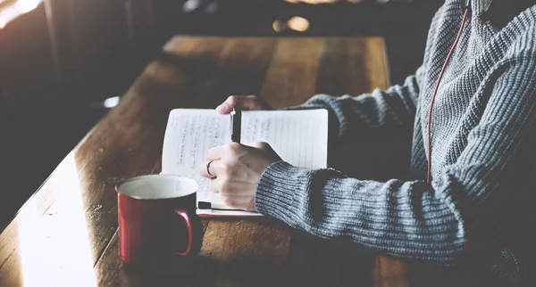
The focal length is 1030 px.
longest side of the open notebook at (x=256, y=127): 0.25 m
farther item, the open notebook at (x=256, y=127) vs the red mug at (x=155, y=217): the open notebook
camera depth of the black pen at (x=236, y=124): 1.47 m
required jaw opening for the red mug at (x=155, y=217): 0.10 m
